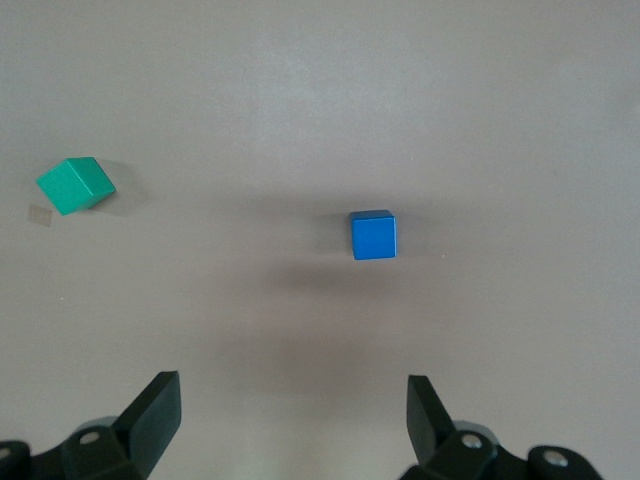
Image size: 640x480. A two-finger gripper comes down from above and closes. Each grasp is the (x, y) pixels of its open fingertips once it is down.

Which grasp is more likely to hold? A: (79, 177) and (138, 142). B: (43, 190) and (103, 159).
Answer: B

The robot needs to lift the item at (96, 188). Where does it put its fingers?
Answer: [[71, 216], [89, 150]]

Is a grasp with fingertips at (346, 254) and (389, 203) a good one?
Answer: Yes

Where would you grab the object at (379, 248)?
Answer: [[342, 234], [401, 231]]

